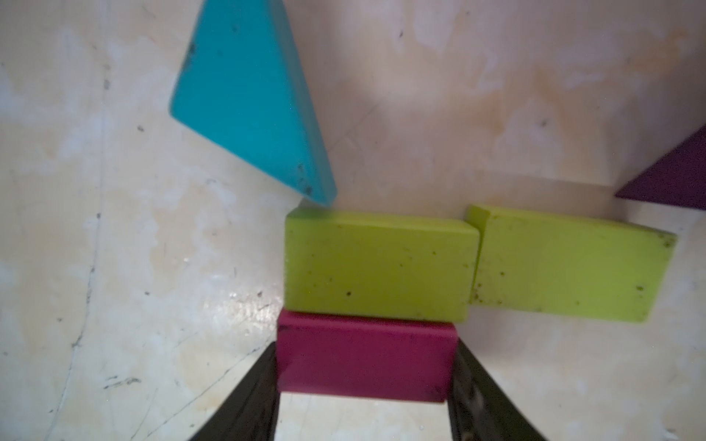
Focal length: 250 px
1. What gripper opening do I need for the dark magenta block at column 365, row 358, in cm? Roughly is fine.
3 cm
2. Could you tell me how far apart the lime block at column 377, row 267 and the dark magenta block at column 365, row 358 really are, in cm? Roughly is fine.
3 cm
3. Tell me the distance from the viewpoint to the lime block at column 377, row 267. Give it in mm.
78 mm
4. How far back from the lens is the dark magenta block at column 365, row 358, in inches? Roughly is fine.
3 in
